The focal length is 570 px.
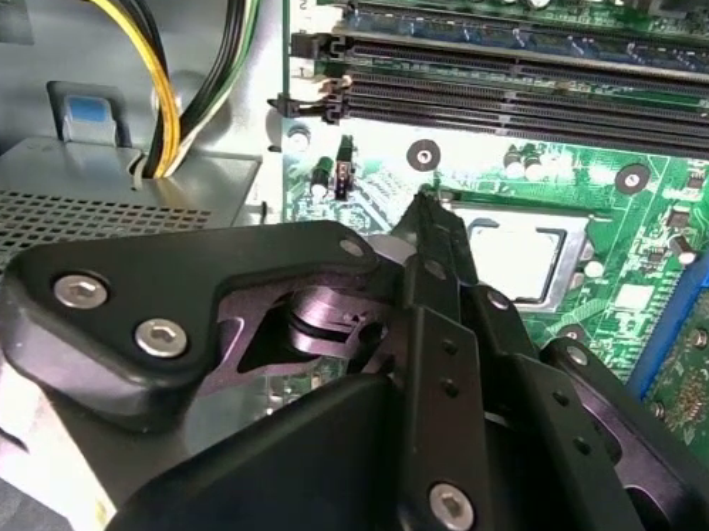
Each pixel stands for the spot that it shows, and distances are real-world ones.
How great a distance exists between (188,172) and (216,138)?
0.018 m

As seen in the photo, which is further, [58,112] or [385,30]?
[58,112]

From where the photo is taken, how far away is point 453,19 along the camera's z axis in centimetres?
15.7

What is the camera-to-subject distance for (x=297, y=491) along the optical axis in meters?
0.067

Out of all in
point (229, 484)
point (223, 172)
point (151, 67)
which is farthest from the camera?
point (223, 172)

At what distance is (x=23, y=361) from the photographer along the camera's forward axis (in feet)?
0.235

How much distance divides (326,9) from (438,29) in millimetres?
32

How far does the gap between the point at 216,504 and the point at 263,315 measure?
0.046m

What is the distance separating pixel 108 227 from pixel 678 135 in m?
0.181

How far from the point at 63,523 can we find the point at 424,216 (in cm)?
10.5

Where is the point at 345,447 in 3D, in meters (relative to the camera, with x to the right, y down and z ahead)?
(-0.001, 0.025, 0.076)

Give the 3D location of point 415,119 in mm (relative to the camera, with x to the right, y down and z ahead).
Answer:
(20, -48, 184)

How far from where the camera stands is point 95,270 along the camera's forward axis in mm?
79

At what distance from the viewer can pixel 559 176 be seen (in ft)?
0.643

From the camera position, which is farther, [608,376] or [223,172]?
[223,172]

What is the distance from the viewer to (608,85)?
0.173 metres

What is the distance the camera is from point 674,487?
0.094 m

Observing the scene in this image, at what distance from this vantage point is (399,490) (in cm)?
6.4

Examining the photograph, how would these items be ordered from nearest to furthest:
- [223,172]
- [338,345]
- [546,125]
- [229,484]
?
1. [229,484]
2. [338,345]
3. [546,125]
4. [223,172]

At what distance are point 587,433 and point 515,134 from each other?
0.120 meters

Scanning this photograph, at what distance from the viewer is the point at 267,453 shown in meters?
0.070

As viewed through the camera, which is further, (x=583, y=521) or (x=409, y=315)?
(x=409, y=315)

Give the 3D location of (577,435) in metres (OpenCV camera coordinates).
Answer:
(0.035, 0.027, 0.086)
